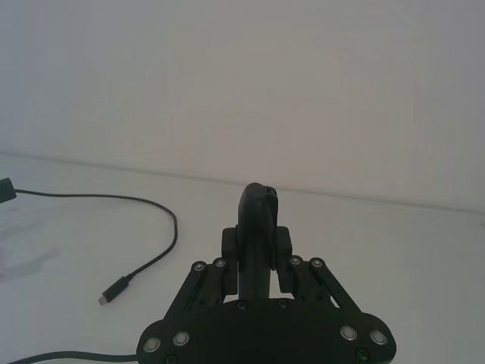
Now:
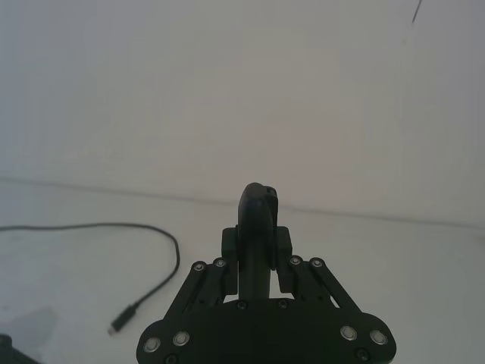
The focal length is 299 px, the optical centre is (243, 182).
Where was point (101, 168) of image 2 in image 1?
[101, 141]
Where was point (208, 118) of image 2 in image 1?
[213, 93]
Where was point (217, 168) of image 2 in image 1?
[220, 146]
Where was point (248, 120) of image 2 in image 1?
[255, 97]
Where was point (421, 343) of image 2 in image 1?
[424, 330]
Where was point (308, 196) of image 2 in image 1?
[312, 180]
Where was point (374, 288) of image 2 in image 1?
[377, 274]
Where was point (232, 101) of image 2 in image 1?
[239, 75]
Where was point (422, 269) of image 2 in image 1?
[427, 258]
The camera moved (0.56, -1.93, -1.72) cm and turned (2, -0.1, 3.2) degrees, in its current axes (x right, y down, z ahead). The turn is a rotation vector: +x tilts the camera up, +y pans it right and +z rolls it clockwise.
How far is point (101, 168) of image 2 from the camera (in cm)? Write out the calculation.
In image 1: (101, 141)
Lens distortion: small
Corrected for the turn = (101, 141) rotated by (-2, 0.1, -3.2) degrees = (100, 160)
Shift in y = 160 - 168 = -8 px, too small to triangulate
Depth by eye ≈ 67.6 cm
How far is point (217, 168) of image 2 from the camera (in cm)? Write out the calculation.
In image 1: (220, 146)
Lens distortion: small
Corrected for the turn = (220, 146) rotated by (-2, 0.1, -3.2) degrees = (219, 158)
Shift in y = 158 - 168 = -10 px
Pixels from centre = 158 - 182 = -24 px
Depth = (focal length * move down - pixels from centre * move ahead) / shift = (299 * (-1.93) - (-24) * (-1.72)) / (-10) = (-577.07 - 41.28) / (-10) = -618.35 / (-10) = 61.8 cm
